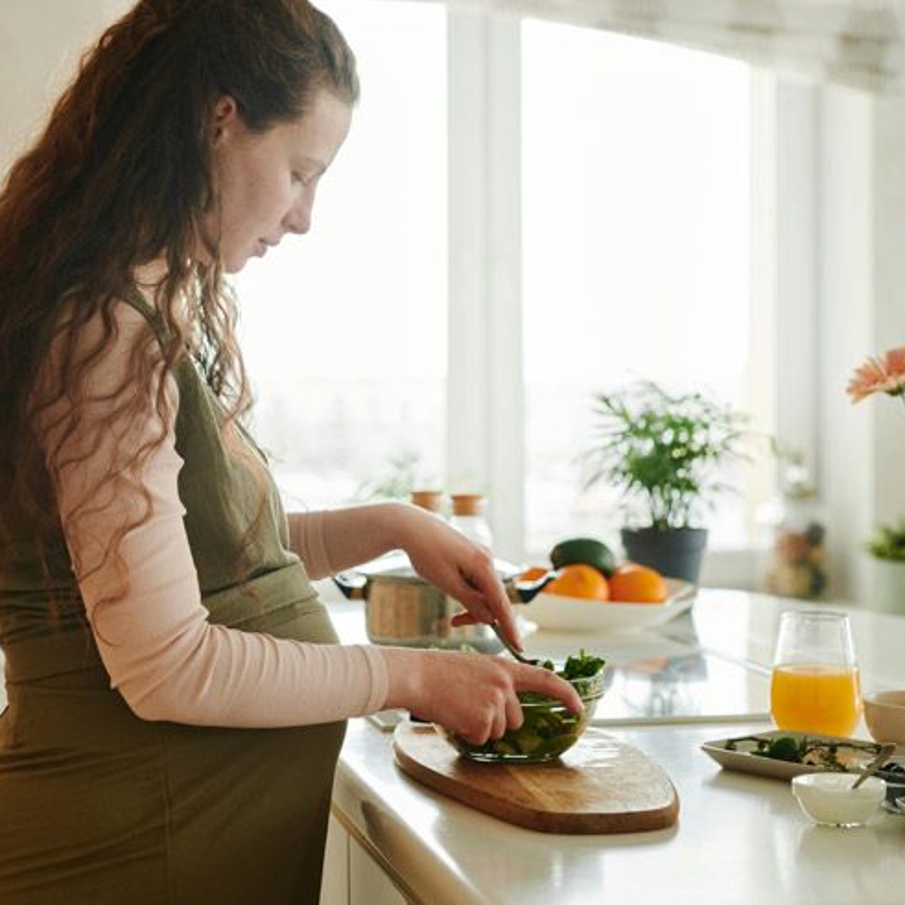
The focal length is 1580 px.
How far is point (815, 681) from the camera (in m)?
1.55
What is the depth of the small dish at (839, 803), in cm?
121.6
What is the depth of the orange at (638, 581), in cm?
235.0
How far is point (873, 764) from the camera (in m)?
1.31
